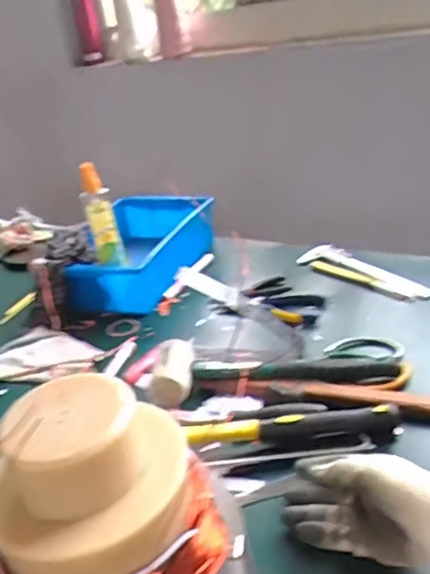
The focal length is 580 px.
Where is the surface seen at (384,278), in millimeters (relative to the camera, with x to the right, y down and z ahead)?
(257, -12, 890)

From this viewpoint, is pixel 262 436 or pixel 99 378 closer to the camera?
pixel 99 378

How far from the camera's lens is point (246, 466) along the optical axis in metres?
0.575

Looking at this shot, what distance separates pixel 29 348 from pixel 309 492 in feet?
1.578

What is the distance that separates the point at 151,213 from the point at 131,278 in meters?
0.299

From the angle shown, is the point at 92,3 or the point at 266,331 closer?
the point at 266,331

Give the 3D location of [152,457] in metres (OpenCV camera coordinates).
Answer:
(-0.034, 0.094, 0.316)

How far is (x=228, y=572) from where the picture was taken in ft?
1.082

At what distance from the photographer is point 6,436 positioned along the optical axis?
28.4 centimetres

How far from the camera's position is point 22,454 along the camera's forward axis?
0.276m

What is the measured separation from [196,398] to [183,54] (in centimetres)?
114.0

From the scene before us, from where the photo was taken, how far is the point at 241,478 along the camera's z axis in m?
0.569

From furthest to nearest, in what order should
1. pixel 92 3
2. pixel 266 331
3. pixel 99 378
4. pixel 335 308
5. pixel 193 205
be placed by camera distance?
pixel 92 3
pixel 193 205
pixel 335 308
pixel 266 331
pixel 99 378

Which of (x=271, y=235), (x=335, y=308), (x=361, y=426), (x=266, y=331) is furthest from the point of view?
(x=271, y=235)

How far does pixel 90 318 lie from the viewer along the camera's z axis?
3.062ft

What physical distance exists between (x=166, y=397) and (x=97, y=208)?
0.354m

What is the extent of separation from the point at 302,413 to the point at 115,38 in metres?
1.397

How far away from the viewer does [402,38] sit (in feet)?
4.197

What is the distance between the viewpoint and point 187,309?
2.943ft

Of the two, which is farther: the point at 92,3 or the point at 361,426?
the point at 92,3

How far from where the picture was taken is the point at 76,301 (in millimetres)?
925

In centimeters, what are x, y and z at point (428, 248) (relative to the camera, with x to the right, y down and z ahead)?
(60.8, -10.9, 167.5)

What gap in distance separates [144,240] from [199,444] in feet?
2.233
